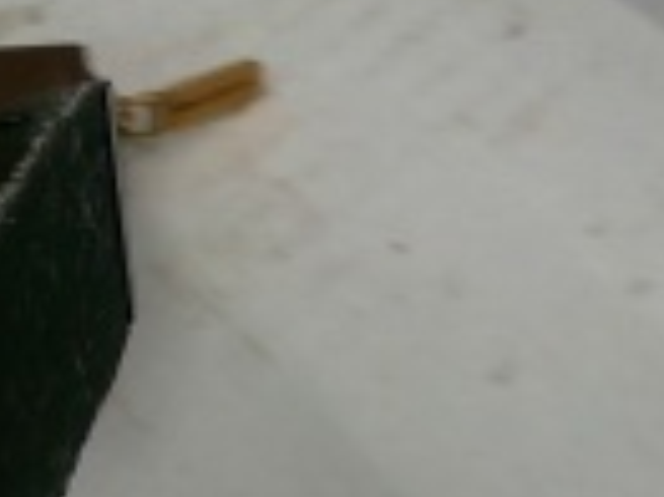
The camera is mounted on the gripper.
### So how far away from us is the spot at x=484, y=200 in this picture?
Around 209 mm.

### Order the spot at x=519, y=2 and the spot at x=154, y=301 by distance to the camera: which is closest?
It looks like the spot at x=154, y=301 is nearer.

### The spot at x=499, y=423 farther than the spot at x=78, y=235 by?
The spot at x=499, y=423 sits 77 mm further back.

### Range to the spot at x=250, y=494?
It's 173 mm away.

